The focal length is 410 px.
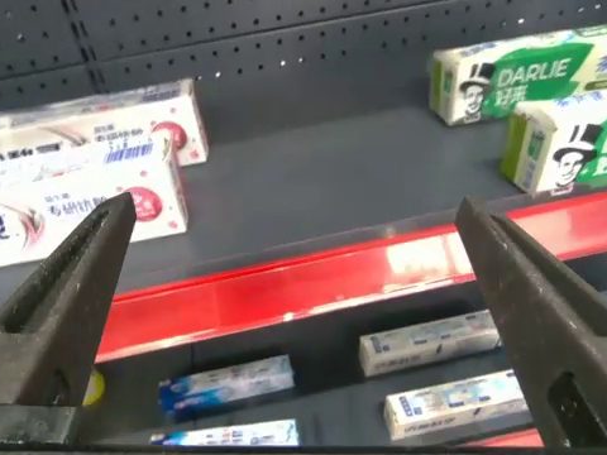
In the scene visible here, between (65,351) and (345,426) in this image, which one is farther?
(345,426)

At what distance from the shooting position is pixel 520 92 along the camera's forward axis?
0.358 meters

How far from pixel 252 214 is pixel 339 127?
0.140 meters

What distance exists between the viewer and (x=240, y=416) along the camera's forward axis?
587 millimetres

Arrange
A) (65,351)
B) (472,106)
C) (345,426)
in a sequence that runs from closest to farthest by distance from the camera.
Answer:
(65,351), (472,106), (345,426)

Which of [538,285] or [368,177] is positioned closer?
[538,285]

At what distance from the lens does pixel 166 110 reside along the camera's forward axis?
0.317 metres

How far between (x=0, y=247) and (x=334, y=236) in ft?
0.740

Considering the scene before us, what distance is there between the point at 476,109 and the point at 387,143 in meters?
0.079

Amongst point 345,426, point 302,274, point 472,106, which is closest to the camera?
point 302,274

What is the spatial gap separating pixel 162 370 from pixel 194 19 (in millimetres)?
514

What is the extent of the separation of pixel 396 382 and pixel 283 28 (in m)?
0.507

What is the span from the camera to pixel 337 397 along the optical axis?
606 millimetres

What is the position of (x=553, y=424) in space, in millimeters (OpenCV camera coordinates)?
(51, 40, 88)

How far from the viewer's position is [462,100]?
1.154ft

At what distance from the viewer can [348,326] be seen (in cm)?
69.1

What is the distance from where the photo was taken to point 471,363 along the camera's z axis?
64.1cm

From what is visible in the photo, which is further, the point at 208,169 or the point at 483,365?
the point at 483,365

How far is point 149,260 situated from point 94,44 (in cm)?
29.3

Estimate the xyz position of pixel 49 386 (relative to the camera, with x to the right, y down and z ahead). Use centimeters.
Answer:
(-4.8, 3.0, 7.3)

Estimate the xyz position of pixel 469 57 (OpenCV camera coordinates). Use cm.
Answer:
(13.0, -13.4, 33.7)

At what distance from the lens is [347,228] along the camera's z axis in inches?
10.82

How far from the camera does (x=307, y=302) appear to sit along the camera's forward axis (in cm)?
26.9
